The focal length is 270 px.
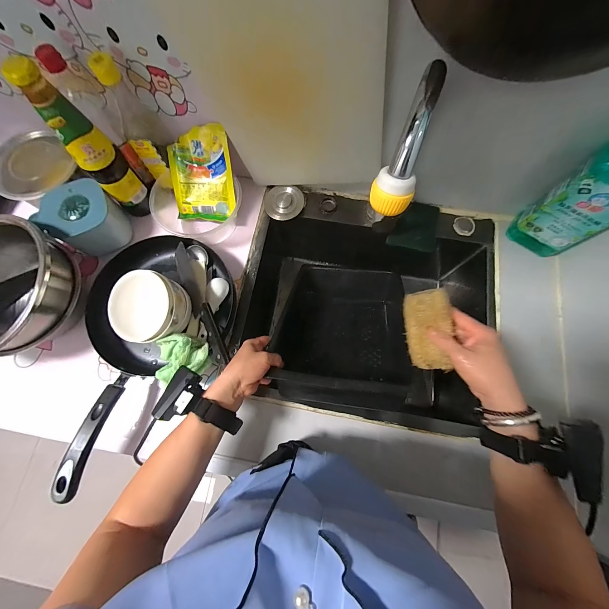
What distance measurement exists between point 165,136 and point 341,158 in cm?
32.7

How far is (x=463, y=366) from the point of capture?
0.330 metres

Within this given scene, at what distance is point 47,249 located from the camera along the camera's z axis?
0.421 m

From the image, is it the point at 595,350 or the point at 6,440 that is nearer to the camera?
the point at 595,350

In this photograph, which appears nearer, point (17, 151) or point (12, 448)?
point (17, 151)

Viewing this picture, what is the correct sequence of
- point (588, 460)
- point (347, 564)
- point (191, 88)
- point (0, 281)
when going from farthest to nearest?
point (0, 281) → point (191, 88) → point (588, 460) → point (347, 564)

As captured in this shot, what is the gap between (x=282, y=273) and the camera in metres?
0.725

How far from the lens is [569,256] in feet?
1.681

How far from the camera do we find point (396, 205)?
296 mm

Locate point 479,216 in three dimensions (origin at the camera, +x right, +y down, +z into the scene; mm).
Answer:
(372, -186, 579)

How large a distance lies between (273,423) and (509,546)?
330 millimetres

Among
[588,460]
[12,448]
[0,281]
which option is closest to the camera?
[588,460]

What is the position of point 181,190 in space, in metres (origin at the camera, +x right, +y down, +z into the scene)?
(-0.240, -0.223, 0.532)

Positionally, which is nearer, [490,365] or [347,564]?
[347,564]

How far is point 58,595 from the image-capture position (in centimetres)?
22.8

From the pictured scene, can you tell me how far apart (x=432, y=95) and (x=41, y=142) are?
0.690 metres

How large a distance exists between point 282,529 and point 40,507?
1735 mm

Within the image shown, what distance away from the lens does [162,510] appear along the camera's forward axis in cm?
30.8

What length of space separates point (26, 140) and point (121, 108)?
0.809ft

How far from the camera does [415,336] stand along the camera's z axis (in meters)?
0.389

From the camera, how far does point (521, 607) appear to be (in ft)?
0.892

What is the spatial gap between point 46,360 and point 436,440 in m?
0.709

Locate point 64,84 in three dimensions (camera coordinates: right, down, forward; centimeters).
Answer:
(-36.1, -33.0, 40.9)
